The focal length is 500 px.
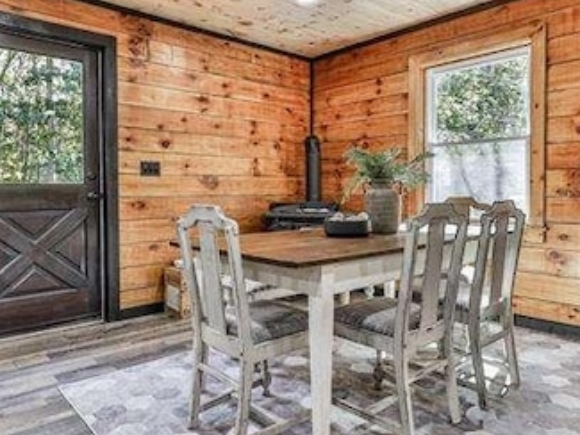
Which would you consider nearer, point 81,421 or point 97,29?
point 81,421

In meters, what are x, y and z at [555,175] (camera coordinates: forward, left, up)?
(3.17, -1.83, 0.29)

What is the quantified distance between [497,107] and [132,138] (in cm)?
282

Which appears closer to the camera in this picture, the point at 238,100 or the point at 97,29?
the point at 97,29

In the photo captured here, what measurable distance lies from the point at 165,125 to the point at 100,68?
0.62 metres

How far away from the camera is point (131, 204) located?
403 cm

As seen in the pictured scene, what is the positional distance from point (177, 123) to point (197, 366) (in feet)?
8.09

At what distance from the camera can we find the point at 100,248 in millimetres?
3999

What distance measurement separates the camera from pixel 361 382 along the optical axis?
2.69m

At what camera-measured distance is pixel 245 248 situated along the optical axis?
221 cm

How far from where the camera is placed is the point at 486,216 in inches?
83.9

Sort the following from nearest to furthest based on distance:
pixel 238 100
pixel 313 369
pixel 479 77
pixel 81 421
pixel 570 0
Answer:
pixel 313 369, pixel 81 421, pixel 570 0, pixel 479 77, pixel 238 100

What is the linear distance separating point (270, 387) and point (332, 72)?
3229mm

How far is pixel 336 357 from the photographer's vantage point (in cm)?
310

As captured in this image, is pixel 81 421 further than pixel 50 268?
No

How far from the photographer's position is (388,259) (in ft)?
6.85

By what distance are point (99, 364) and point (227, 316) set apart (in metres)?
1.40

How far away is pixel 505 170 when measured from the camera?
3522 mm

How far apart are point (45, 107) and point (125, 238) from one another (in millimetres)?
1097

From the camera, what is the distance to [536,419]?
2.17 m

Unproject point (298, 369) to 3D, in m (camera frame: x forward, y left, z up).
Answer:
(2.92, -0.07, -0.84)

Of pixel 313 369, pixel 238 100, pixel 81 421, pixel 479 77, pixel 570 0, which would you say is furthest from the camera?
pixel 238 100

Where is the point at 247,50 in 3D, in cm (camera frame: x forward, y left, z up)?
(458, 38, 157)
